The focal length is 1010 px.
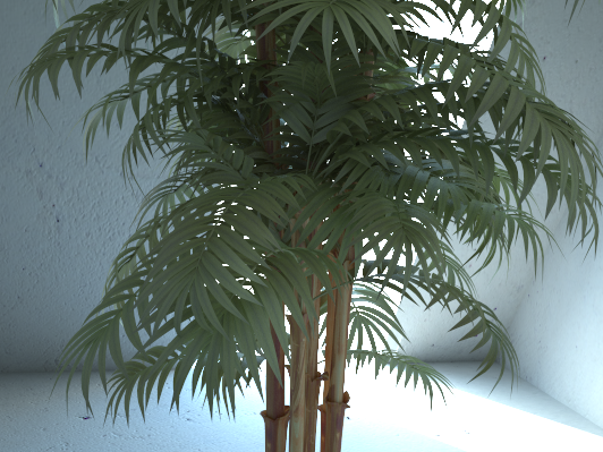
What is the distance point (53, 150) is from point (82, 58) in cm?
142

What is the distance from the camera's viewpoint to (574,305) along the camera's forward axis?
10.2 feet

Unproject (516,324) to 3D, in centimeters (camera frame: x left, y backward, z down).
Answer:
(-74, -348, 34)

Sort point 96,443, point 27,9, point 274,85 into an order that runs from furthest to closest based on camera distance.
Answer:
point 96,443, point 27,9, point 274,85

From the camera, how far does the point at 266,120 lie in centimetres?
146

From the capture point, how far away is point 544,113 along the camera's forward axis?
3.91 feet

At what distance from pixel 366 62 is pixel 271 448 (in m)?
0.59

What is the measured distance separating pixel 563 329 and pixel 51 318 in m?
1.59

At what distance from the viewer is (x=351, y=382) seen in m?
3.30

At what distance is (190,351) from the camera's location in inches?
40.9

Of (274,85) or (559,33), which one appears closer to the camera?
(274,85)

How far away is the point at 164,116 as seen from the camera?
1.45 meters

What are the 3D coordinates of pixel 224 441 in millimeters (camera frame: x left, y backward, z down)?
(204, -2700, 574)

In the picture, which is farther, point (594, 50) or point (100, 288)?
point (100, 288)

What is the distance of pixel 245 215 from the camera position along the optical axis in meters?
1.11

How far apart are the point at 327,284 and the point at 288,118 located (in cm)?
30

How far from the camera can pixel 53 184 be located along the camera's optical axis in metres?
2.73

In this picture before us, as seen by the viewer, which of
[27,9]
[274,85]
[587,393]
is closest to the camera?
[274,85]

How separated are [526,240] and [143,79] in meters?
0.63

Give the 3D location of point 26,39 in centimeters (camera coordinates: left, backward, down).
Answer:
(66, -240, -45)

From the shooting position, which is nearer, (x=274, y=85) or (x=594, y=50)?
(x=274, y=85)

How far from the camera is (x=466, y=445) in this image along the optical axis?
274cm

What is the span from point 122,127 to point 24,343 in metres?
0.92
